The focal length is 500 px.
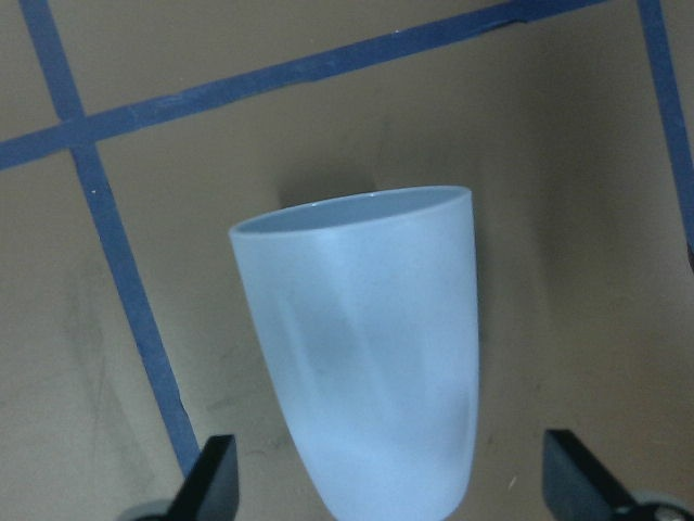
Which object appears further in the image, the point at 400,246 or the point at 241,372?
the point at 241,372

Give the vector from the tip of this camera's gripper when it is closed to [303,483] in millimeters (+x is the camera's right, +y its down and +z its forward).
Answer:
(-32, 37, 55)

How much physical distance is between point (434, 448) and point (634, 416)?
0.13m

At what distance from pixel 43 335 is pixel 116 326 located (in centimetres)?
2.8

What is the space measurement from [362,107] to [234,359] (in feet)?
0.38

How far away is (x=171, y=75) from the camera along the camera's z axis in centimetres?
19.2

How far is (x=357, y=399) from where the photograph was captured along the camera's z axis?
0.468 feet

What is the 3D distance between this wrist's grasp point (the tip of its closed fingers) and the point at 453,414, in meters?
0.02

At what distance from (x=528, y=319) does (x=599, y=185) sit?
0.06 meters

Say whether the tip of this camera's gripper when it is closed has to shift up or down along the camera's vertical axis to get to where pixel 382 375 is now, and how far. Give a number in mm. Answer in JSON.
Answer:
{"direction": "up", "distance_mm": 26}

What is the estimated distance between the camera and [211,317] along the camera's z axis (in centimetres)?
20.4

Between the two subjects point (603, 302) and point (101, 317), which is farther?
point (603, 302)

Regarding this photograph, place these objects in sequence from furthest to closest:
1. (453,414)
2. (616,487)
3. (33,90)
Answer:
(33,90) → (453,414) → (616,487)

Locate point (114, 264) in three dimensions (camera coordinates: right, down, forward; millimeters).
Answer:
(-92, 1, 198)

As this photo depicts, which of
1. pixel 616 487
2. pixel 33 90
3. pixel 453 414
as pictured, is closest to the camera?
pixel 616 487

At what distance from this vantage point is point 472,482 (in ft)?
0.73

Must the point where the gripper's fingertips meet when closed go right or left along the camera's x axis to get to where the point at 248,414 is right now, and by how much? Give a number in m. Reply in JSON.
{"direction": "left", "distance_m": 0.054}

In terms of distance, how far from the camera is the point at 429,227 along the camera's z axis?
13.3 centimetres

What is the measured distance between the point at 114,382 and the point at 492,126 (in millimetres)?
186

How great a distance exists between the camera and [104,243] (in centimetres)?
19.7

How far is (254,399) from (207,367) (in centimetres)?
2.4

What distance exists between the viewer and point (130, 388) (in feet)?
0.67

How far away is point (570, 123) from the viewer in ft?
0.69

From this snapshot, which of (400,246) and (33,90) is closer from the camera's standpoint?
(400,246)

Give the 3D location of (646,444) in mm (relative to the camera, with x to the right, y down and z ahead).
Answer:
(137, 84, 230)

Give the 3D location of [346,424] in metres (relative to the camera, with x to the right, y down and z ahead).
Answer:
(0.000, 0.047, 0.146)

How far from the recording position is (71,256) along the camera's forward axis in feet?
0.64
